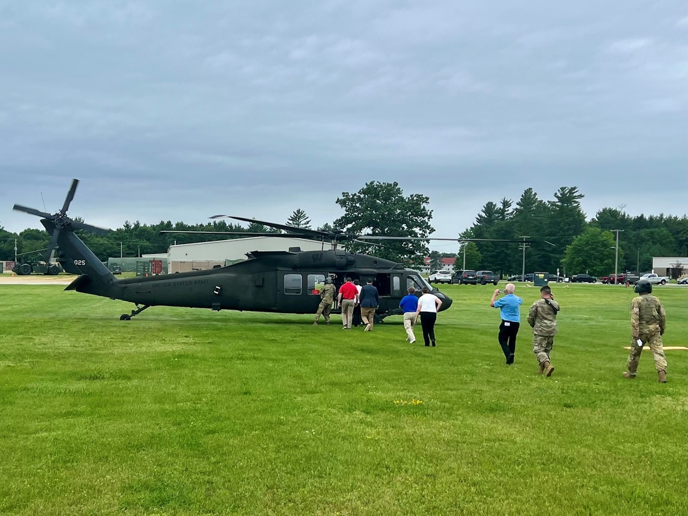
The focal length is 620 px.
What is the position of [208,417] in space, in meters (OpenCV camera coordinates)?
(-1.65, 1.96, 7.58)

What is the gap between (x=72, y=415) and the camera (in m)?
7.60

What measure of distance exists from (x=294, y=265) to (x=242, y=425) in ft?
46.9

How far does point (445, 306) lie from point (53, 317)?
1400cm

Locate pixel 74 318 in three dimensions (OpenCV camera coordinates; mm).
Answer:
(-9520, 2152, 21906)

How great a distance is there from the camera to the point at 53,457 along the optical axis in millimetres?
5965

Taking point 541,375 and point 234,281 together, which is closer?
point 541,375

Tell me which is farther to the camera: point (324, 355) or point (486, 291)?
point (486, 291)

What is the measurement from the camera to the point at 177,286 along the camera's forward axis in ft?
68.2

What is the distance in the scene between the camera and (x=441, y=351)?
47.1 ft

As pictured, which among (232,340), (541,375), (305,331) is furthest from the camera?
(305,331)

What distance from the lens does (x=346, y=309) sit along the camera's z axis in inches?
771

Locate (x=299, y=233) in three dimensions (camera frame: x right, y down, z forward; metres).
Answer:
(-1.52, -0.83, 21.17)

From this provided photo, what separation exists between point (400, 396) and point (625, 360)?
7.20 m

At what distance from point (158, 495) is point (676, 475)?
4.63 metres

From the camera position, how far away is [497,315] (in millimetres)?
27578

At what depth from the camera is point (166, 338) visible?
16.3 m

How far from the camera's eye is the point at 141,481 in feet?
17.6

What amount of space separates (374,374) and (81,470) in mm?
6066

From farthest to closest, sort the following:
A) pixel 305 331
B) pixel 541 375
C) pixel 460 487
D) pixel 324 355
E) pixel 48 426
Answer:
pixel 305 331, pixel 324 355, pixel 541 375, pixel 48 426, pixel 460 487

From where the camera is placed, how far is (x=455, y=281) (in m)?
73.7

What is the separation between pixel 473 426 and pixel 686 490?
2.51 m

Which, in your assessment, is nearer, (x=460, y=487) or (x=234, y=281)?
(x=460, y=487)
